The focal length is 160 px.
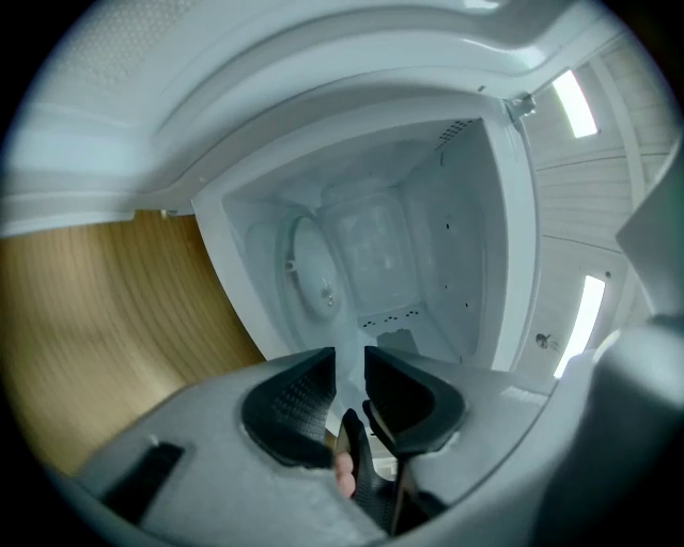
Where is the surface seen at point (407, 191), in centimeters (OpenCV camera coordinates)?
(11.0, -13.9, 25.5)

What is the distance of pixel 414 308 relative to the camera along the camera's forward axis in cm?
37.1

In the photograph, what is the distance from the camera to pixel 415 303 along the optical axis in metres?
0.379

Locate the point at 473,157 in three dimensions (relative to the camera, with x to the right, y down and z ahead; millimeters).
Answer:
(94, -82, 83)

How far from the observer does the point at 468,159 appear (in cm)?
9.0

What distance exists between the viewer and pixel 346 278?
14.67 inches

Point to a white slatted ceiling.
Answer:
(632, 181)

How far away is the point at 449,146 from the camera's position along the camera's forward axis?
10.5 centimetres

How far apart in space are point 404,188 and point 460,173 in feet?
0.548

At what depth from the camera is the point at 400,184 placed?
0.899 feet

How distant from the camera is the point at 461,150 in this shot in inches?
3.64

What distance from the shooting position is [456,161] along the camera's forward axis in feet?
0.347
